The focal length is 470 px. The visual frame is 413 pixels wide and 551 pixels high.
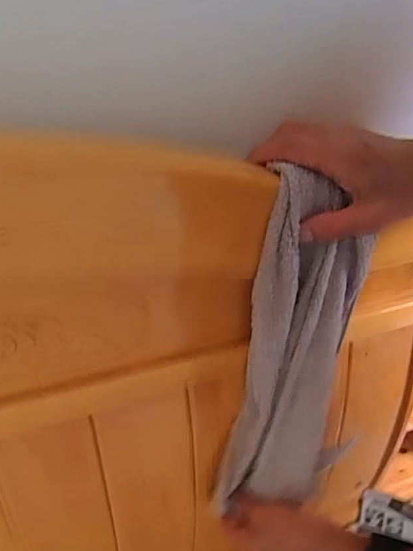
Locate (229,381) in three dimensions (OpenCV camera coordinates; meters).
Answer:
(0.022, 0.103, 0.445)

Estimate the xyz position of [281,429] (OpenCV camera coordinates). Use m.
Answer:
(0.071, 0.147, 0.433)

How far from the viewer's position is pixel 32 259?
30.6 cm

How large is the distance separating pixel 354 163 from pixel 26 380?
297 mm

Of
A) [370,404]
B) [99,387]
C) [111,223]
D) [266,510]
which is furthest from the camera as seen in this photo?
[370,404]

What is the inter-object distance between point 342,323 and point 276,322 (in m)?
0.066

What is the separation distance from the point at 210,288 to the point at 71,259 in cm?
11.6

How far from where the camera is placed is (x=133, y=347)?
0.389 meters

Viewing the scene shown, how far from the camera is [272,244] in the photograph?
0.362 meters

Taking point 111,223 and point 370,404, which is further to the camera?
point 370,404

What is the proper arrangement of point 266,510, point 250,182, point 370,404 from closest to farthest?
point 250,182 < point 266,510 < point 370,404

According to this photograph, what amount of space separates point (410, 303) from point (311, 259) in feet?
0.612

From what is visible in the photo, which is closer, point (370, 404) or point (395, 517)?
point (395, 517)

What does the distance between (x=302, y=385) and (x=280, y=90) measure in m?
0.273

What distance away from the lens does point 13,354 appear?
13.67 inches

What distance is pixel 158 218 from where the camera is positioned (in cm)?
33.0

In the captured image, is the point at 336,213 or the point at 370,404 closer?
the point at 336,213

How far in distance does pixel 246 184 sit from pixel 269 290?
0.086m

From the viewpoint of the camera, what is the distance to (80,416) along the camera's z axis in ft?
1.283

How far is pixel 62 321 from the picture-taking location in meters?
0.348

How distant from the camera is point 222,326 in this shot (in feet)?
1.351

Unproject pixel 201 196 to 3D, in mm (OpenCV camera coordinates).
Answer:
(-4, -53, 336)

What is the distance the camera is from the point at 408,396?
22.73 inches
